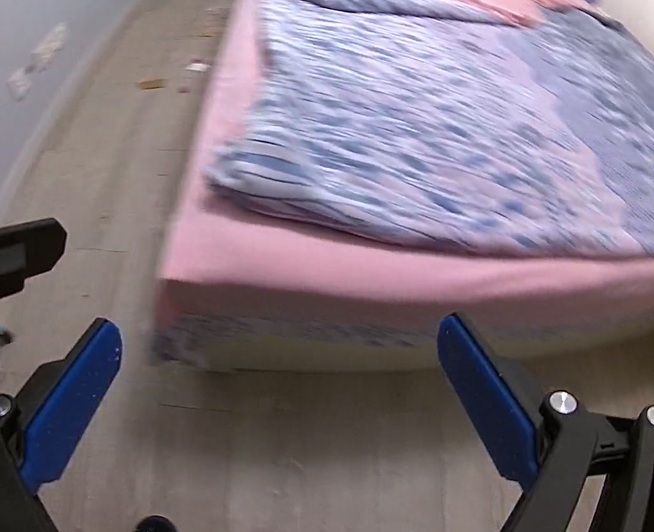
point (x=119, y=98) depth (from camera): 1359 mm.
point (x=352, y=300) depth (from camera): 526 mm.
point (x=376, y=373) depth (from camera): 965 mm.
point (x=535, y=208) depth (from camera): 655 mm.
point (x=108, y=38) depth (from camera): 1592 mm.
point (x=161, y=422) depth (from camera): 817 mm.
